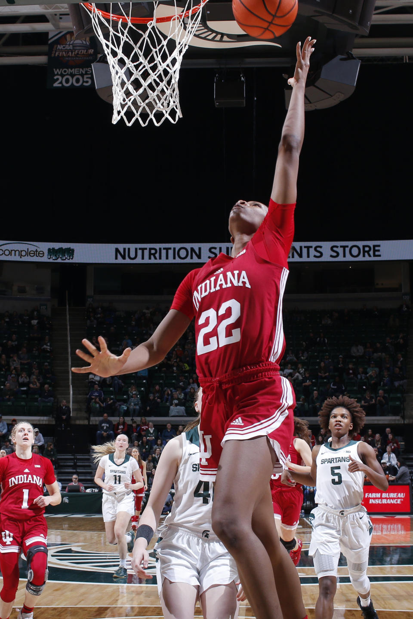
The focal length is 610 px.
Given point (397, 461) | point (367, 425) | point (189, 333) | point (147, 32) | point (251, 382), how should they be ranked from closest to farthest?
1. point (251, 382)
2. point (147, 32)
3. point (397, 461)
4. point (367, 425)
5. point (189, 333)

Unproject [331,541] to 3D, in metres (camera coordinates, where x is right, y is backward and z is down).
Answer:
(1.22, -5.94, 2.26)

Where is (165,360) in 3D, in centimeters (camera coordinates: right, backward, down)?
(-152, -2272, 190)

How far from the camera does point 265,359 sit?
2.62 m

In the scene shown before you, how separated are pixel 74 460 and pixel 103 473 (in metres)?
8.43

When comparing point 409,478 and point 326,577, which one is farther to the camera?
point 409,478

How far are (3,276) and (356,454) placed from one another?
2325 cm

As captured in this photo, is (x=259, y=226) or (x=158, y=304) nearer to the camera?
(x=259, y=226)

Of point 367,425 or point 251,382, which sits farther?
point 367,425

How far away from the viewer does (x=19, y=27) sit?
15.6 m

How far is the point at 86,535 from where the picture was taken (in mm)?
12617

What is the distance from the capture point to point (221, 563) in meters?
3.41

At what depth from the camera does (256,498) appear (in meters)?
2.34

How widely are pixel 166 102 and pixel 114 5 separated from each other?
2296 mm

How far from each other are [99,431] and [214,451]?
52.5 ft

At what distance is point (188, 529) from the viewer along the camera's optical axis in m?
3.53

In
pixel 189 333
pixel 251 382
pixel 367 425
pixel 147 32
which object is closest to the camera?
pixel 251 382

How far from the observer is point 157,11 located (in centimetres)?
818

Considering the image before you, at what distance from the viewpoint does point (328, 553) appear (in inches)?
228

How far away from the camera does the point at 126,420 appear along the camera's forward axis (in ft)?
64.2

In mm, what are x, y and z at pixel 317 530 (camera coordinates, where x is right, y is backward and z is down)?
(1107, -6070, 2200)

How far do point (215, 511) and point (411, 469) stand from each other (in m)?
17.0

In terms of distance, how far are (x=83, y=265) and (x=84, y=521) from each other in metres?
13.6
